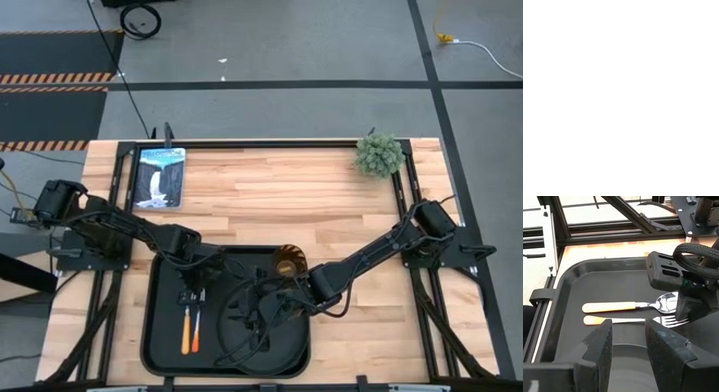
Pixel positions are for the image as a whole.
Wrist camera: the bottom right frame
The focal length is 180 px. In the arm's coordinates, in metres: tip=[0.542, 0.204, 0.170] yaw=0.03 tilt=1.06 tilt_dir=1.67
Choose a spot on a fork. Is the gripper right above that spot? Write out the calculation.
Fork: pixel (629, 320)
Where the gripper would land: (635, 387)
Error right in the picture ≈ -0.004 m
Error up in the picture ≈ 0.104 m
Picture right, in the arm's axes = (cos(yaw), sin(yaw)) = (cos(0.03), sin(0.03)) = (1.000, 0.030)
Picture up, in the arm's axes = (-sin(yaw), cos(yaw)) = (-0.030, 1.000)
Move = error right · picture right + error up · picture up = -0.004 · (1.000, 0.030) + 0.104 · (-0.030, 1.000) = (-0.007, 0.104) m
New position = tip + move = (0.542, 0.204) + (-0.007, 0.104) = (0.535, 0.308) m
Length of the move = √((-0.007)² + 0.104²) = 0.104 m
Lined up (within 0.02 m)? 0.104 ≥ 0.02, so no
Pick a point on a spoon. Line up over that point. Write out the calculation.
Spoon: pixel (626, 306)
Where the gripper would land: (635, 387)
Error right in the picture ≈ -0.007 m
Error up in the picture ≈ 0.131 m
Picture right, in the arm's axes = (cos(yaw), sin(yaw)) = (cos(0.03), sin(0.03)) = (1.000, 0.030)
Picture up, in the arm's axes = (-sin(yaw), cos(yaw)) = (-0.030, 1.000)
Move = error right · picture right + error up · picture up = -0.007 · (1.000, 0.030) + 0.131 · (-0.030, 1.000) = (-0.011, 0.131) m
New position = tip + move = (0.542, 0.204) + (-0.011, 0.131) = (0.531, 0.335) m
Length of the move = √((-0.011)² + 0.131²) = 0.131 m
Already lined up (within 0.02 m)? 0.131 ≥ 0.02, so no
